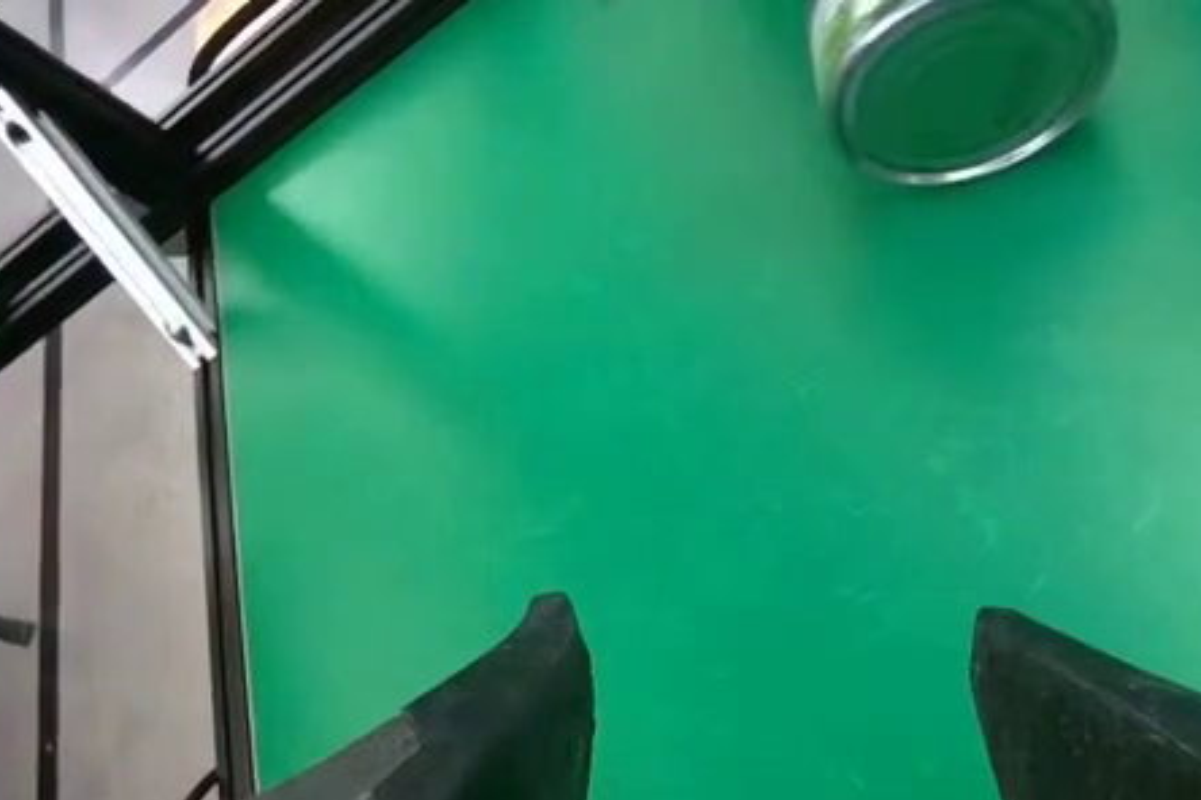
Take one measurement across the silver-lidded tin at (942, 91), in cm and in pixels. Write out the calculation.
Physical span ≈ 8.5 cm
Opposite edges: (820, 91), (1096, 91)
Span in pixels = 1096 − 820 = 276 px
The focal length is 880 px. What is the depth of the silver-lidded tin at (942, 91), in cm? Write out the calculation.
Depth = focal length × physical span / span in pixels = 880 × 8.5 / 276 = 27.1 cm
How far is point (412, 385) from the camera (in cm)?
38.8
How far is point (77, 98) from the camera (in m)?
0.440
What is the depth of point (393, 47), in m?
0.466
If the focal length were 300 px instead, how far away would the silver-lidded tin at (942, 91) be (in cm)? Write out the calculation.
Depth = focal length × physical span / span in pixels = 300 × 8.5 / 276 = 9.2 cm
